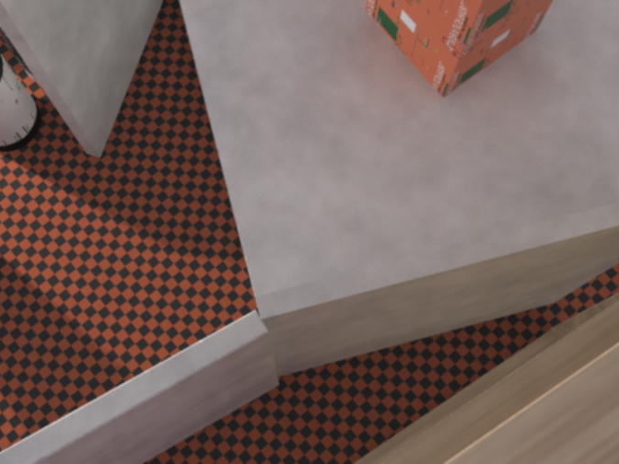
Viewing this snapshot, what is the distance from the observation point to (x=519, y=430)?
0.277 meters

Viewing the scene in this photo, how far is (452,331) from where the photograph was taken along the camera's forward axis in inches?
29.30

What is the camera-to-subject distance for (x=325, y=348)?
24.62 inches

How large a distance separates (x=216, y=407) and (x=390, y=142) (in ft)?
0.887

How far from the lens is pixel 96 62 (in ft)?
2.302

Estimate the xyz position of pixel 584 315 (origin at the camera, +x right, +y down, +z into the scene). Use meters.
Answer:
(0.218, 0.066, 0.652)

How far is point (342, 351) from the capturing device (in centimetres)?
67.2

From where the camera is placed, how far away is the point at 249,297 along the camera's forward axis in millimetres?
750

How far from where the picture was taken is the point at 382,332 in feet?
2.056

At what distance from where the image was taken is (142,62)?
813 mm

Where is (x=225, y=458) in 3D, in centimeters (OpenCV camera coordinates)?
(-7.4, 19.7, 71.1)

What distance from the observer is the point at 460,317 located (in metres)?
0.663

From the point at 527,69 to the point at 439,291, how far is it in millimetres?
142

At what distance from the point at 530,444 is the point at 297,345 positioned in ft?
0.999

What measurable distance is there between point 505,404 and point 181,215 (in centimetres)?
38.1

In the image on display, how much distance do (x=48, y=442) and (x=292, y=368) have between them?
30.9cm

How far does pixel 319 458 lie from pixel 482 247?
0.338m

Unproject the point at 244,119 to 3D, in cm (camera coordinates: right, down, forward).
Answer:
(-3.7, -6.4, 46.3)
